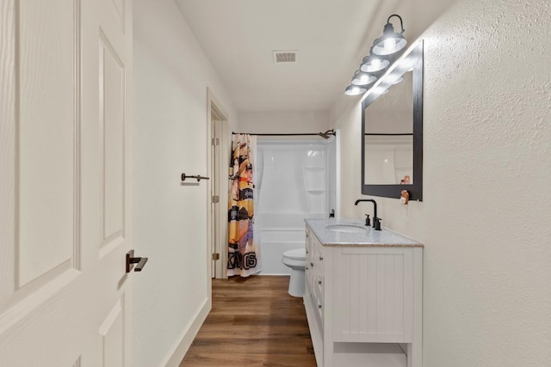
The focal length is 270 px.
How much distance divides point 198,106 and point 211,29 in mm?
546

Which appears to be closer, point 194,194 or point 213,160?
point 194,194

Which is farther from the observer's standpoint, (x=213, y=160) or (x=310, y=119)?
(x=310, y=119)

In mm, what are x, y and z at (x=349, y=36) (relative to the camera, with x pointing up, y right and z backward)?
(1088, 544, -2020)

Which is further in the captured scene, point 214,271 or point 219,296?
point 214,271

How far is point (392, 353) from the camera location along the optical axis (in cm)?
159

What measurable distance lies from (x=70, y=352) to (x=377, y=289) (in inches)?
51.7

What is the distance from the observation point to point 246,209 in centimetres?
342

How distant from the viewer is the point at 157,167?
145cm

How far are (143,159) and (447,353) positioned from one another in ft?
5.36

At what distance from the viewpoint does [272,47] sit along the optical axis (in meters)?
2.19

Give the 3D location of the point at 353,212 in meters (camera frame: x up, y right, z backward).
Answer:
(-0.29, 0.78, -2.75)

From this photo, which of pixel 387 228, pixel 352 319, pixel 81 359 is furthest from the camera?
pixel 387 228

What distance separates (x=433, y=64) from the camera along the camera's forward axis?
132 cm

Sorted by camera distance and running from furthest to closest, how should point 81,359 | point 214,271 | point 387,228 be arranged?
point 214,271 → point 387,228 → point 81,359

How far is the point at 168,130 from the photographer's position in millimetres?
1592

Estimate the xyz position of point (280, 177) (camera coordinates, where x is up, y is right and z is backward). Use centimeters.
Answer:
(10, 7, -432)

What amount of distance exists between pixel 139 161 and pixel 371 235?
4.46 ft

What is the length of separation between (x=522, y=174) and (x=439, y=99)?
568mm

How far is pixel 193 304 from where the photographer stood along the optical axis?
207 cm

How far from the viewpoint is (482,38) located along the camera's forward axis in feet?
3.23

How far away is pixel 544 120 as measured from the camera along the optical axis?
2.49 feet

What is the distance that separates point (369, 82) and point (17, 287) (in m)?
2.15
